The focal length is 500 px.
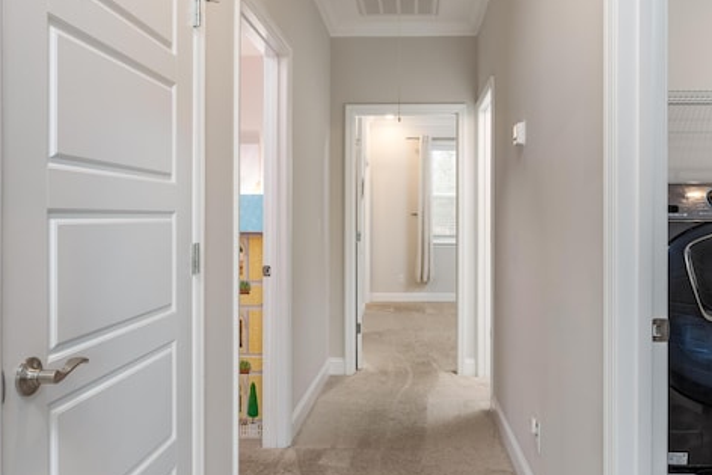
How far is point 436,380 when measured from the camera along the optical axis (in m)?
3.83

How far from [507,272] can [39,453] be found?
7.43 feet

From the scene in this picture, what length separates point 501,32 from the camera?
9.38 feet

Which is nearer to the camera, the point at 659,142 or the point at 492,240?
the point at 659,142

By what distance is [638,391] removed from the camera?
1.20 meters

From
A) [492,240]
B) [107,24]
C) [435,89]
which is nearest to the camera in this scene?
[107,24]

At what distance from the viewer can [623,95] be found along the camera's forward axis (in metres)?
1.21

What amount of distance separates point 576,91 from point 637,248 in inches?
23.2

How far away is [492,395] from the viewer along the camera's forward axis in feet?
10.4

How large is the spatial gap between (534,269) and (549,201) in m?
0.37

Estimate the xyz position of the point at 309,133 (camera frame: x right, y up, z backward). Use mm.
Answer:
(-291, 684, -3338)

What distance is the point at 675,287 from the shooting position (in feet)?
4.90

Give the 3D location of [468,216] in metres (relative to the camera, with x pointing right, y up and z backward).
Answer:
(0.88, 0.16, -3.83)

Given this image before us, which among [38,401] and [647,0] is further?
[647,0]

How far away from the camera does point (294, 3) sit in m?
2.92

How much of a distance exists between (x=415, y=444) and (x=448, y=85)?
2.67 meters

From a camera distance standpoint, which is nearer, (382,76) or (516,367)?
(516,367)

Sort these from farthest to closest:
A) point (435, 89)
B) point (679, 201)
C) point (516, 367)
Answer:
point (435, 89)
point (516, 367)
point (679, 201)

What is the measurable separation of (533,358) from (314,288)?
1727 mm

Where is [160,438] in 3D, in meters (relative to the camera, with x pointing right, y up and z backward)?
(-0.53, -0.55, -1.43)

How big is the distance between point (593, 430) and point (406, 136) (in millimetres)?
6567

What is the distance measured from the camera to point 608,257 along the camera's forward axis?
1260 mm

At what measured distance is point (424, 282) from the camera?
25.1ft
